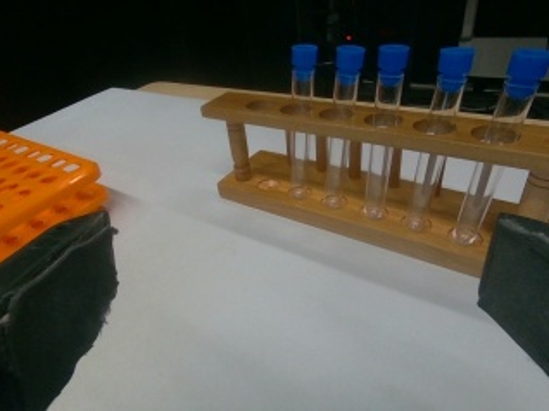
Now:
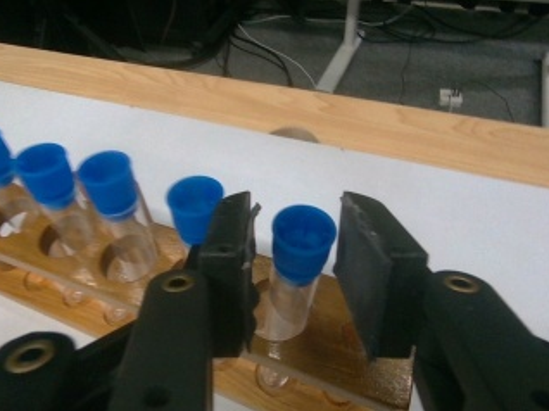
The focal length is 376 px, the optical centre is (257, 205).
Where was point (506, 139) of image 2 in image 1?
out of view
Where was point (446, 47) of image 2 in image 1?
out of view
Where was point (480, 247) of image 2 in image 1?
out of view
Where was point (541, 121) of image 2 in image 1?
out of view
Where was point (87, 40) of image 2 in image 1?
hidden
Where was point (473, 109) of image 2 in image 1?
out of view
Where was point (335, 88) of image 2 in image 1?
hidden
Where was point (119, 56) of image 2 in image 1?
hidden
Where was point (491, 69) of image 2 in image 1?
out of view
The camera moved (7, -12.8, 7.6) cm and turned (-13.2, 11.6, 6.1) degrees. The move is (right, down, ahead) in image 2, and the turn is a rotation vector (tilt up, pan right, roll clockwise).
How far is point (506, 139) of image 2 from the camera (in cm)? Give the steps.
Match in image 1: out of view, so can't triangulate
Estimated depth ≈ 31.7 cm
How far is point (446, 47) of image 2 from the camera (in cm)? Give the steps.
Match in image 1: out of view, so can't triangulate
Estimated depth ≈ 155.3 cm
